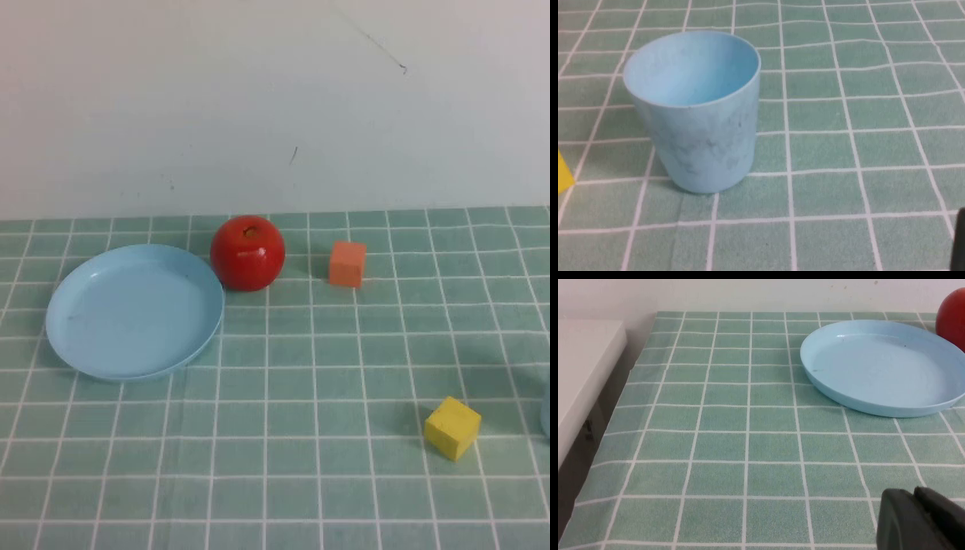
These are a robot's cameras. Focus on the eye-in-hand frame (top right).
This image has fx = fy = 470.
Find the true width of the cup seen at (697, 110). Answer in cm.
Approximately 7.2 cm.
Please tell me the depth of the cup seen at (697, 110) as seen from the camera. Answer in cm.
Approximately 25.6 cm.
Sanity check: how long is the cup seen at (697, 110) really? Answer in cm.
Approximately 10.7 cm.
